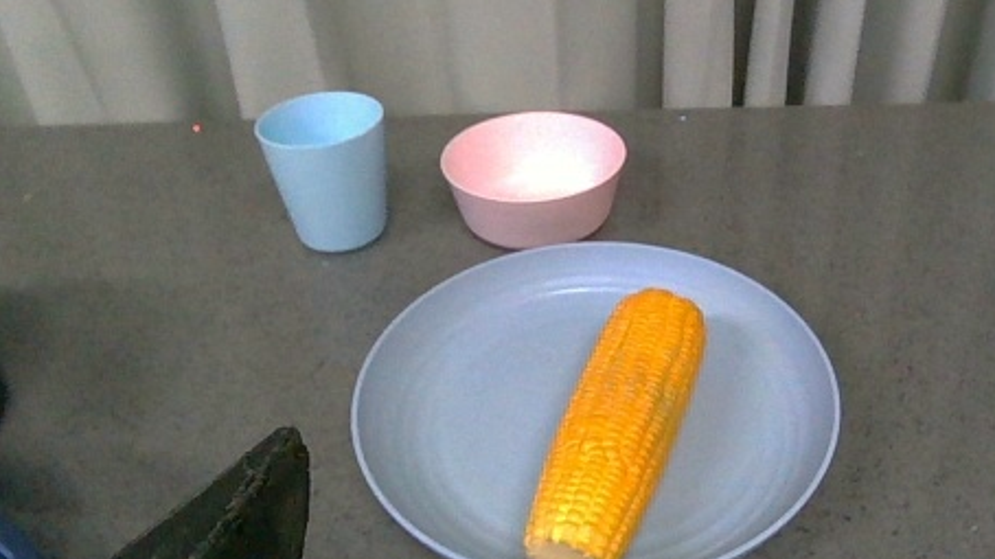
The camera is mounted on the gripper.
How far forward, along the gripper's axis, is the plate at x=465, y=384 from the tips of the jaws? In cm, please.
The plate: 26.7 cm.
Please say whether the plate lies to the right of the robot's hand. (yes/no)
No
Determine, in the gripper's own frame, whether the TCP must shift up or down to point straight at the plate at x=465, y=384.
It's down.
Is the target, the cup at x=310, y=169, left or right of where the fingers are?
My answer: left.
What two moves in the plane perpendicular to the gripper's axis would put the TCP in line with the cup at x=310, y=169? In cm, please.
Move 17.4 cm left and 14.2 cm down.
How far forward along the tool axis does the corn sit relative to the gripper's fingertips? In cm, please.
The corn is 19.6 cm ahead.
